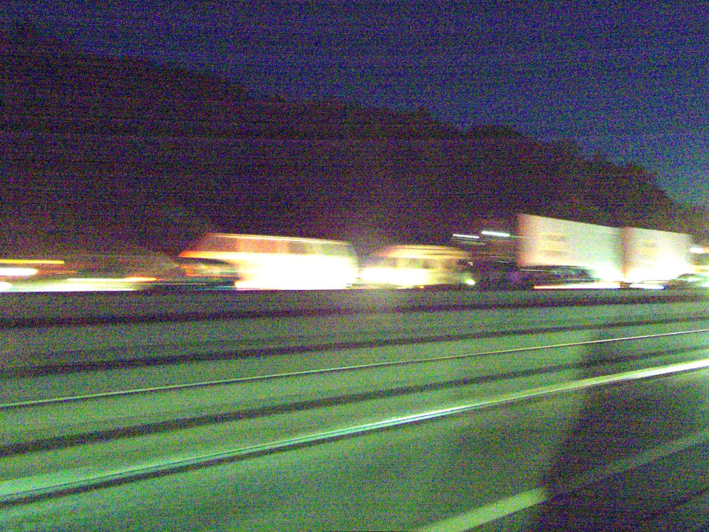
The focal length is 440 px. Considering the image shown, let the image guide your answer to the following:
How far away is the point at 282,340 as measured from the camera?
2.45 m

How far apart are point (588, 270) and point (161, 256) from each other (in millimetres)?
20255

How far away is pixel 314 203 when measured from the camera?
72409 mm

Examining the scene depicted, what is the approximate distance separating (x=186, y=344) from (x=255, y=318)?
1.17ft

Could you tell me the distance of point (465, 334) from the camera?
3.10m

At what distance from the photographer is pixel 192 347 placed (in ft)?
7.38

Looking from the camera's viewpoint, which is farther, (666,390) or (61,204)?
(61,204)

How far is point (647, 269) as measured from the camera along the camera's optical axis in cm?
2536

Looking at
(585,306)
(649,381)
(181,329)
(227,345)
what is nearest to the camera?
(181,329)

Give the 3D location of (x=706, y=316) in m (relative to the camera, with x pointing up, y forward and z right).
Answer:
(-0.55, 4.82, 4.03)

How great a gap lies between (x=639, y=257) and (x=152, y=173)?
62.5m

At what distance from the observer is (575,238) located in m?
21.7

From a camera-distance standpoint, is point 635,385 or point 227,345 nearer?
point 227,345

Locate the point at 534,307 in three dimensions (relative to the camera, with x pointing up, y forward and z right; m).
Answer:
(-0.33, 3.63, 1.53)

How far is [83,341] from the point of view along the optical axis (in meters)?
1.96

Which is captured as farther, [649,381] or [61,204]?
[61,204]

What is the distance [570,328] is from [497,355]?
95cm

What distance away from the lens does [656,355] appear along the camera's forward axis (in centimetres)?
429

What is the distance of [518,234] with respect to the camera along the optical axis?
19.9m

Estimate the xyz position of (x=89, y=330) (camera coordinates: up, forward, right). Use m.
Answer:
(-0.27, 1.97, -1.16)

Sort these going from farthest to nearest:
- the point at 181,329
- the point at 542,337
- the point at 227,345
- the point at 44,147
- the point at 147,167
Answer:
1. the point at 44,147
2. the point at 147,167
3. the point at 542,337
4. the point at 227,345
5. the point at 181,329

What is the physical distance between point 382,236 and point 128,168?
4005 centimetres

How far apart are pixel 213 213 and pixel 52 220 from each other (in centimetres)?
2234
